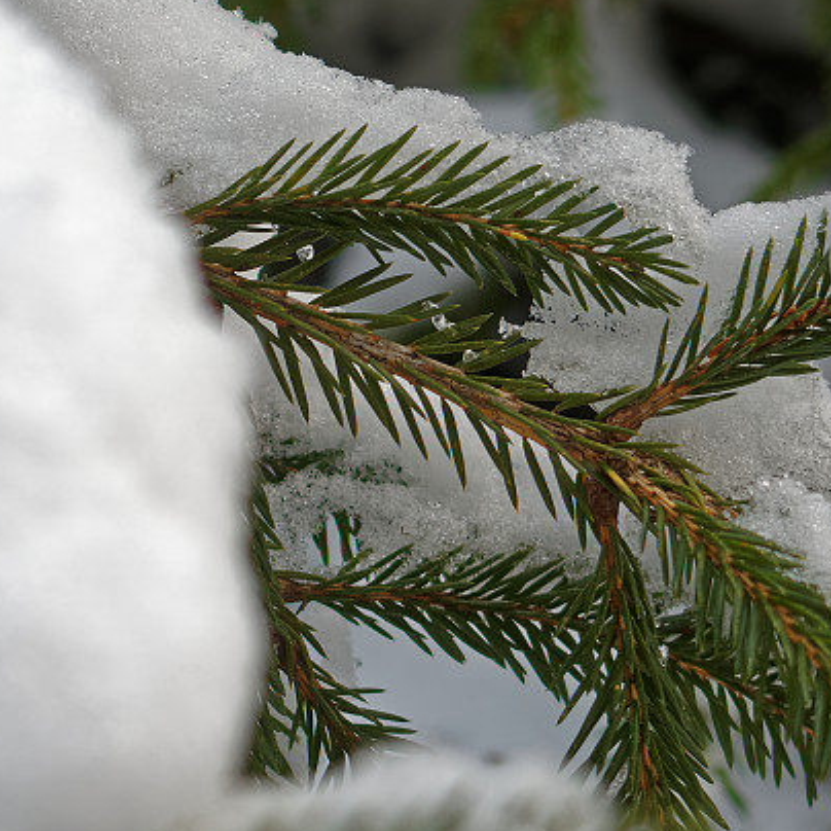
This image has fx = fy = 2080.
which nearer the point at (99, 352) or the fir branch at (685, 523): The point at (99, 352)
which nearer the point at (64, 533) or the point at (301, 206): The point at (64, 533)
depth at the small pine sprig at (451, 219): 325 mm
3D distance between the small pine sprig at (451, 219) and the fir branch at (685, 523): 62 mm
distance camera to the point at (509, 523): 343 mm
